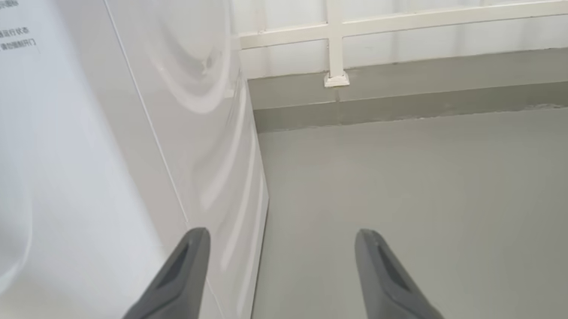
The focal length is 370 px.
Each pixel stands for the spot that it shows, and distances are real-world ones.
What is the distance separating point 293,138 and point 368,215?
0.399 metres

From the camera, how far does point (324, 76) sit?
48.58 inches

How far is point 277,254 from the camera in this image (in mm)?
680

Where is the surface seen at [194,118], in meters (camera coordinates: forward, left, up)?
(0.388, 0.094, 0.043)

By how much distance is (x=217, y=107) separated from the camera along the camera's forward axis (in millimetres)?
480

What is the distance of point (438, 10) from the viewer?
1098 mm

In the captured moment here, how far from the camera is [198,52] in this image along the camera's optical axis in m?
0.424

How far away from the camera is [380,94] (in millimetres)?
1068

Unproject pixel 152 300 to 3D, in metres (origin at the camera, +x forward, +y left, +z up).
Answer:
(0.077, 0.029, -0.031)

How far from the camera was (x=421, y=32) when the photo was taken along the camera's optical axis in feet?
3.993

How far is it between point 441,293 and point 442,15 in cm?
82.4

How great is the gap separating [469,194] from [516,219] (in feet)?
0.338

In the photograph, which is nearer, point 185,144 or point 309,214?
point 185,144

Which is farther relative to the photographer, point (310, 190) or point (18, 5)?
point (310, 190)

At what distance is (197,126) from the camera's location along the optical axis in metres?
0.395

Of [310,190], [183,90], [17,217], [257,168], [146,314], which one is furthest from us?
[310,190]

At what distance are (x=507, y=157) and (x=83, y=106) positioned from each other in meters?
0.897
